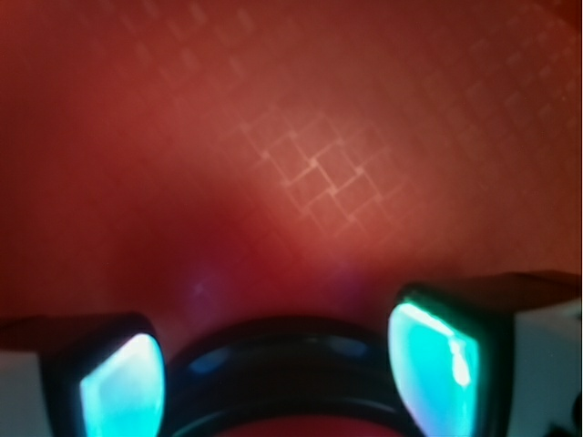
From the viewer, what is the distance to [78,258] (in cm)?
7.0

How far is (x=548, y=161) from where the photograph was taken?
0.07 m

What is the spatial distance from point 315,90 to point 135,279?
0.06 m

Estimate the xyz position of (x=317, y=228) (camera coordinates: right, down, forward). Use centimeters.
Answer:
(1.0, 0.1, 7.2)

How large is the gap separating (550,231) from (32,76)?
138 mm

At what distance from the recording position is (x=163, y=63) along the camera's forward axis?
6.7cm

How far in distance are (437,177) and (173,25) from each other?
72 mm

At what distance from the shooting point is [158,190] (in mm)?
70

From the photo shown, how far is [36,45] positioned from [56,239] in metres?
0.05

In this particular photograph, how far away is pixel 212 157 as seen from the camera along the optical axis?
7.0cm

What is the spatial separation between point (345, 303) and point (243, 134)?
0.156 feet

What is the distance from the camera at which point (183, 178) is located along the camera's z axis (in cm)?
7.0

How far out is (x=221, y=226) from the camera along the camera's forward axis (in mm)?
71

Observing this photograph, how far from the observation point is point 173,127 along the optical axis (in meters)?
0.07

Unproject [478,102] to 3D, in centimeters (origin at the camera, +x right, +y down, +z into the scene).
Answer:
(5.0, -3.0, 7.0)

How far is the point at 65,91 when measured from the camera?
0.219 ft

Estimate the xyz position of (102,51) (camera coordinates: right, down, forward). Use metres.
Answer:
(-0.041, -0.040, 0.066)
